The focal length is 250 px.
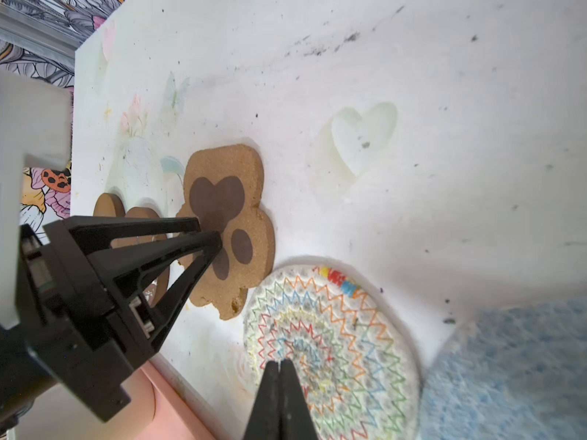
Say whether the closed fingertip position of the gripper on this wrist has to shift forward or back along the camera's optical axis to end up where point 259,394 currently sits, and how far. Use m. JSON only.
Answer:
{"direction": "back", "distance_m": 0.020}

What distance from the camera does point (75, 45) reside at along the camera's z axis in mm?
488

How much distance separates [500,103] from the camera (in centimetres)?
9.8

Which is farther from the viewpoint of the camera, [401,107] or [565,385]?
[401,107]

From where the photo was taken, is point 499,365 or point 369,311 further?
point 369,311

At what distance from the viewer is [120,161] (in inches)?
12.57

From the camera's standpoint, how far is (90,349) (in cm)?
9.6

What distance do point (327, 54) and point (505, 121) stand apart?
0.295ft

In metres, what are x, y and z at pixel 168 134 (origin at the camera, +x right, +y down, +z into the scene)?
(-0.126, -0.080, 0.244)

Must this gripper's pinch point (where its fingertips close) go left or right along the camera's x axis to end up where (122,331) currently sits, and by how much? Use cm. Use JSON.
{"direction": "left", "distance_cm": 7.9}

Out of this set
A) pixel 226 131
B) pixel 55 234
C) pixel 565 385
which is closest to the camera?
pixel 565 385

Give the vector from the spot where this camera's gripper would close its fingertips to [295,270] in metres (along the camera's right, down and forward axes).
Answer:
(0.008, -0.028, 0.049)

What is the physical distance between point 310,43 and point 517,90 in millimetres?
102

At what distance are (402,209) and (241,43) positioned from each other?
0.525 feet

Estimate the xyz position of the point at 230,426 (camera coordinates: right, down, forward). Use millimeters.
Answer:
(-49, 149, 179)

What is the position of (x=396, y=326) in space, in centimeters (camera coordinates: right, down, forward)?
(4.7, 4.6, 11.4)

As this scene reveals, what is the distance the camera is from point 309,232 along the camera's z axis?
14.4 centimetres

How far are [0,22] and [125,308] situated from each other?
0.632 metres

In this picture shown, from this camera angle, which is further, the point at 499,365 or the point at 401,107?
the point at 401,107

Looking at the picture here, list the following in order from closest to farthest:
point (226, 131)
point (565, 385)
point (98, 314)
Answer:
1. point (565, 385)
2. point (98, 314)
3. point (226, 131)

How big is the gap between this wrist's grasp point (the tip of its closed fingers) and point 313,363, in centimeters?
4.8

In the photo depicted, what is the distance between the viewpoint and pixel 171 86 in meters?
0.242

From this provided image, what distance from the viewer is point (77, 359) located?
92 mm

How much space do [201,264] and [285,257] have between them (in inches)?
2.37

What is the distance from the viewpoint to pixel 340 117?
13.6cm

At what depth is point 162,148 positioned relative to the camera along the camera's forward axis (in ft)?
0.820

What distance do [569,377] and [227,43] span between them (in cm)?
24.7
